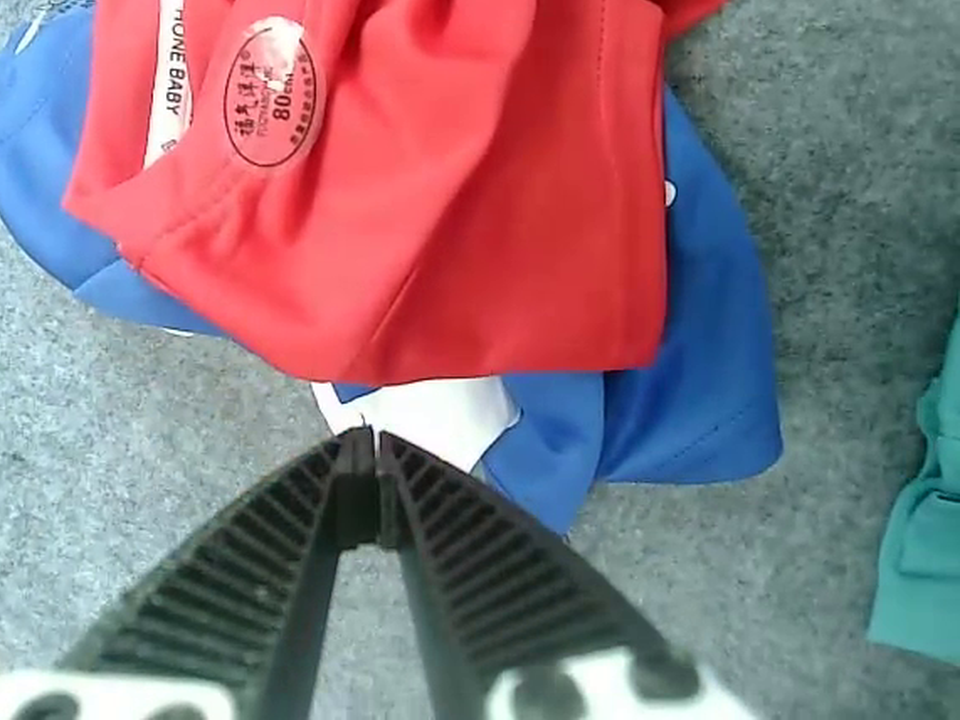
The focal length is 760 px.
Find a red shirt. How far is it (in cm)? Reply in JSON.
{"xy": [422, 167], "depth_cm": 17.1}
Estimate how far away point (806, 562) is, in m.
0.256
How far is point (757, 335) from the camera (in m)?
0.219
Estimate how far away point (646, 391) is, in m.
0.234
